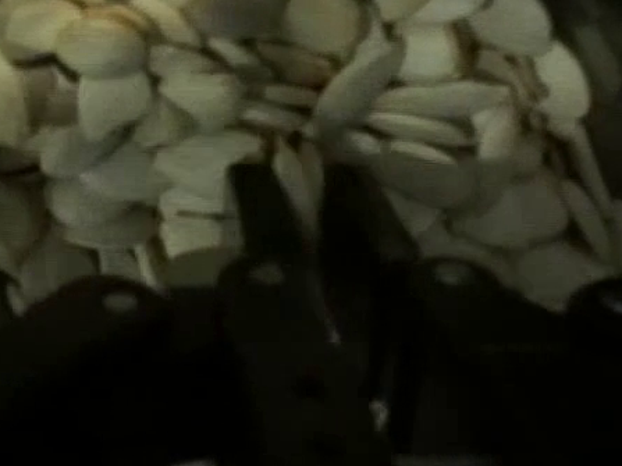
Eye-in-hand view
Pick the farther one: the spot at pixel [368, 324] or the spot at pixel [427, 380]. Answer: spot at pixel [368, 324]
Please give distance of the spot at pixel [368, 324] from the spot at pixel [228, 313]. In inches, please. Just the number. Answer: 1.3
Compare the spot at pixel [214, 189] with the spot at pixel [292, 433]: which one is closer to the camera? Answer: spot at pixel [292, 433]
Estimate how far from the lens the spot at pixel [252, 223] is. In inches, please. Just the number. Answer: 5.9
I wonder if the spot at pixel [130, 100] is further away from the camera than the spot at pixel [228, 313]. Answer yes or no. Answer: Yes.
